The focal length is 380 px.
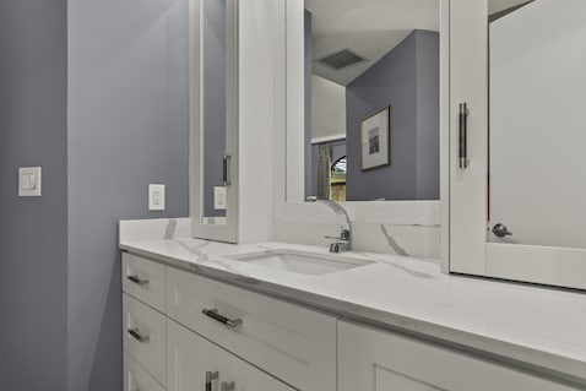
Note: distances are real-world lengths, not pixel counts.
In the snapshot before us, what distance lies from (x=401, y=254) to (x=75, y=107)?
4.61 ft

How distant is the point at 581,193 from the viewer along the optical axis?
0.79m

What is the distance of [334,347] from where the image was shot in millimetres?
700

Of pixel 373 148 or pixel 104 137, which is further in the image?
pixel 104 137

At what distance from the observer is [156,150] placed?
1.83 m

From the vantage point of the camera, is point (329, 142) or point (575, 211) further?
point (329, 142)

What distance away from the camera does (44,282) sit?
1.54m

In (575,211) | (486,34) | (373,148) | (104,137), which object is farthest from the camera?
(104,137)

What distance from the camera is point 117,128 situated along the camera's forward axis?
169 cm

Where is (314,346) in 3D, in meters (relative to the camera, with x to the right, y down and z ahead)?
(0.04, 0.30, 0.74)

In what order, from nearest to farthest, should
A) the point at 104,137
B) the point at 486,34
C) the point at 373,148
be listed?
the point at 486,34
the point at 373,148
the point at 104,137

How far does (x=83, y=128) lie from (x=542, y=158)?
1.60 meters

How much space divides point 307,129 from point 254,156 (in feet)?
0.87

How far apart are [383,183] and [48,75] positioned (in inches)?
56.1

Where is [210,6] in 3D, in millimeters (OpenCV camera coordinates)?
(-418, -944, 1926)

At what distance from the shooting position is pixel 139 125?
5.81 ft

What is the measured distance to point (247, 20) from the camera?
170 centimetres

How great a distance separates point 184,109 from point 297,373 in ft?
5.10

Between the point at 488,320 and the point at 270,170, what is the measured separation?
132 centimetres

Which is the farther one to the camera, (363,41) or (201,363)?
(363,41)

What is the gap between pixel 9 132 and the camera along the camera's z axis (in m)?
1.61

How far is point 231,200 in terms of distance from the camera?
168cm

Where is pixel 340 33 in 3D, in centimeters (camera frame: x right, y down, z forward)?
(18, -64, 154)
